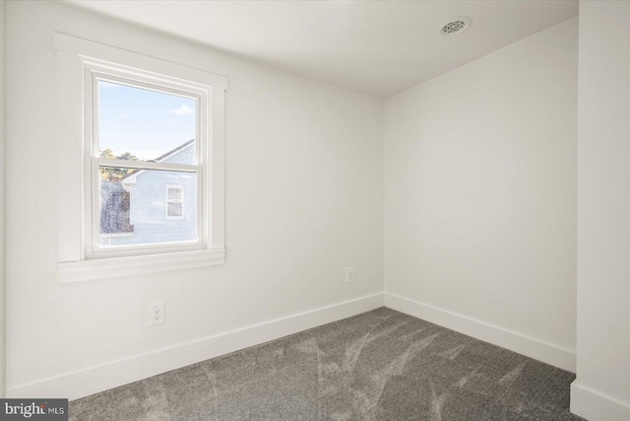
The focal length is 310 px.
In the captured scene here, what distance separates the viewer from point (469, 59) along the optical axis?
8.39 ft

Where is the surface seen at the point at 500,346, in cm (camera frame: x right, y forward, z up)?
(145, 243, -106)

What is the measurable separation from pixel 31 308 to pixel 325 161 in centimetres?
233

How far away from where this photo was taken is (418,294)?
10.2ft

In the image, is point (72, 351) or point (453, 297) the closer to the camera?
point (72, 351)

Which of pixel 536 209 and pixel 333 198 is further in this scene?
pixel 333 198

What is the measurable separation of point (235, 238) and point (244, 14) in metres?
1.54

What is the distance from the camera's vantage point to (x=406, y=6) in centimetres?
186

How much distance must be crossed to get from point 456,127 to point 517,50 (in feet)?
2.23

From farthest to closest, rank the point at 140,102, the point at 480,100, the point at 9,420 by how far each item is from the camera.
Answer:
the point at 480,100 → the point at 140,102 → the point at 9,420

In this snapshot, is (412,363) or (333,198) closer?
(412,363)

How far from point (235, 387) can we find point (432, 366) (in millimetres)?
1329

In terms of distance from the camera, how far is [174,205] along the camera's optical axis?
7.41ft

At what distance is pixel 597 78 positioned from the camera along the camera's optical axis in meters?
1.61

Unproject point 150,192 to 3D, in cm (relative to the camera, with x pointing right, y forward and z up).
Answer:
(-115, 216, 12)

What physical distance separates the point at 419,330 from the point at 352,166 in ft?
5.47

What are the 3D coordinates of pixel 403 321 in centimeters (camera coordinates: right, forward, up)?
(84, 296, -106)

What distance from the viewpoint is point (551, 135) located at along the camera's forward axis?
7.06ft

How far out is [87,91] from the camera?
192 cm

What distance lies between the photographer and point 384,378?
2.02 meters

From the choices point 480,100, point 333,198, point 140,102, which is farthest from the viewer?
point 333,198

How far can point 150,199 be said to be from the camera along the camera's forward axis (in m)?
2.16

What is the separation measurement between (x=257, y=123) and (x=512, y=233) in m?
2.18
